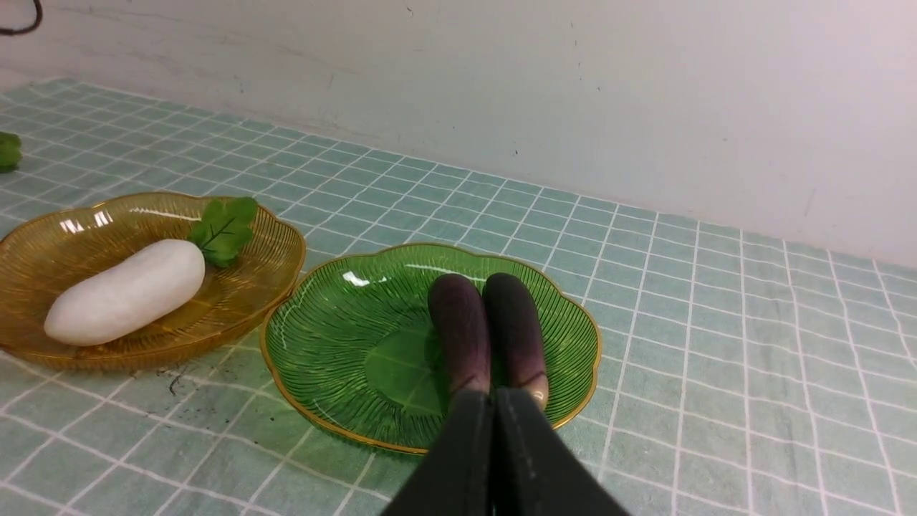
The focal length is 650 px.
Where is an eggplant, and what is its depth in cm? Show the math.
Pixel: (511, 307)
Edge pixels: (497, 347), (542, 336)
Span in the image = sqrt((542 - 497)**2 + (347 - 336)**2) = 46 px
Physical span ~ 3.6 cm
Depth = focal length * physical span / span in the image = 650 * 3.6 / 46 = 50.9 cm
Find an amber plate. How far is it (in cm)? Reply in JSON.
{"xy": [74, 242], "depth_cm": 59.5}
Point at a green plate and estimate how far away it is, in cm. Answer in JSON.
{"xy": [348, 335], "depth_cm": 53.5}
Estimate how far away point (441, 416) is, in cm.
46.7
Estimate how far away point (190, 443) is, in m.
0.425
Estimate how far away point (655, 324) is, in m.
0.601
